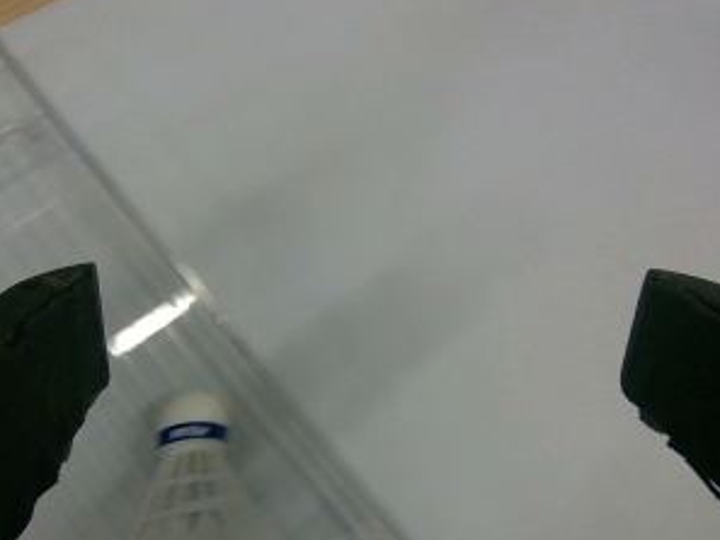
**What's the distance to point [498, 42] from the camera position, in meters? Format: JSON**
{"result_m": 0.307}

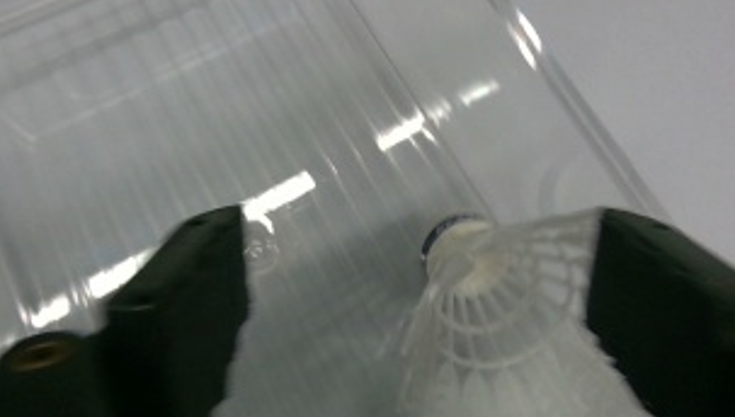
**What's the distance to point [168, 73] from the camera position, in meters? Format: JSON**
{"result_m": 0.198}

